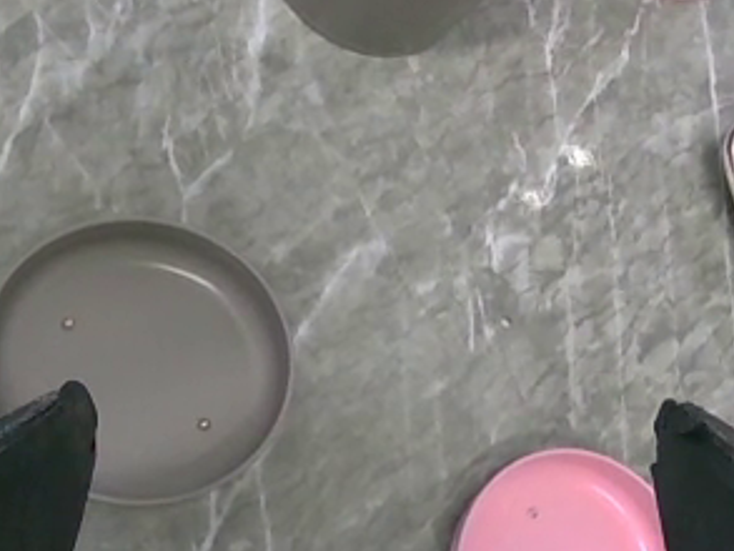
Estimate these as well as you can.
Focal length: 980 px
By my estimate, the point at (567, 26) is 50.3 cm from the camera.
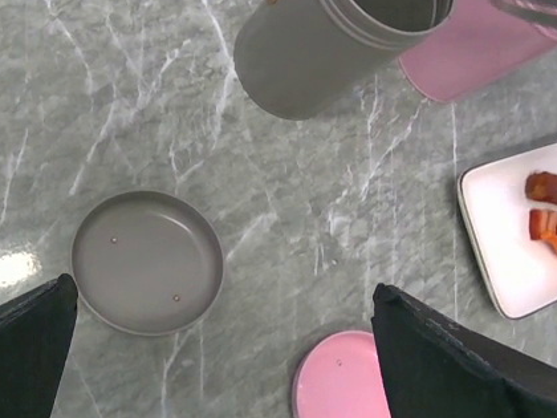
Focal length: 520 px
By my estimate, the point at (346, 328) is 46.2 cm from the camera.
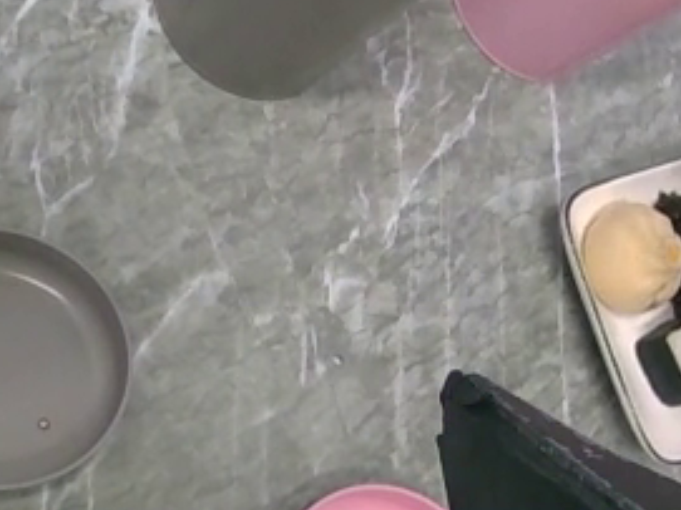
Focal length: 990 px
By my estimate, the point at (86, 219) is 43.6 cm from the camera.
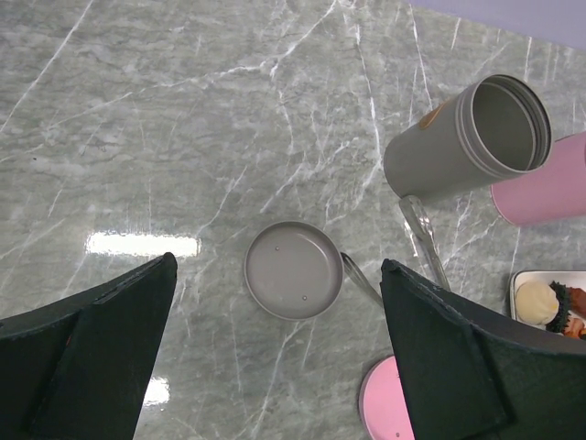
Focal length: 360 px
By my estimate, the point at (497, 97) is 38.7 cm from the camera.
